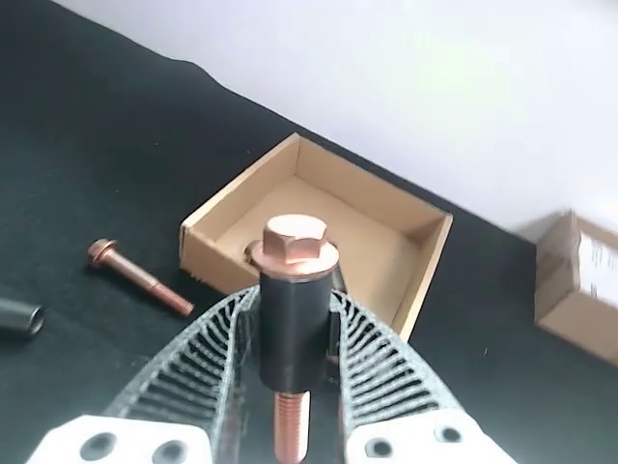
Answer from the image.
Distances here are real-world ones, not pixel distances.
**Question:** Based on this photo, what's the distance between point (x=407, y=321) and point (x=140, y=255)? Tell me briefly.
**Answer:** Best guess: 0.186 m.

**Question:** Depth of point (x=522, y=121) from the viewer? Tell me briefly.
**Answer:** Maybe 0.397 m.

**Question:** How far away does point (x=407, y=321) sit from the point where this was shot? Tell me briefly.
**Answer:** Around 0.277 m.

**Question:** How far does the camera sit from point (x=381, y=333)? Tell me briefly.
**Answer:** 0.106 m.

